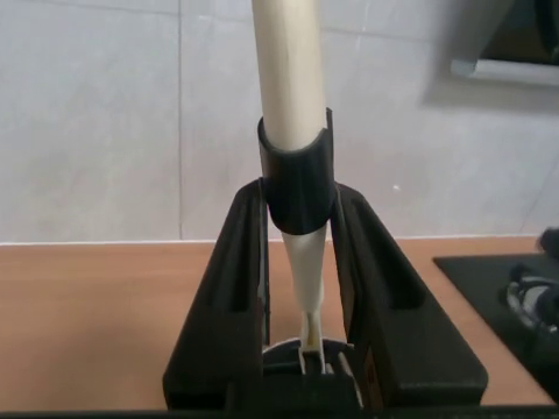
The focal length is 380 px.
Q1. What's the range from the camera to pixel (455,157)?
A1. 32.1in

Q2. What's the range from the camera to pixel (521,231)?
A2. 39.9in

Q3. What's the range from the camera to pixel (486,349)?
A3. 24.2in

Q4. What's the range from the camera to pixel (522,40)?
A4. 23.8in

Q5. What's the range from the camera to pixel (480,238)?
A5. 38.4in

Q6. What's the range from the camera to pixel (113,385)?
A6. 17.8in

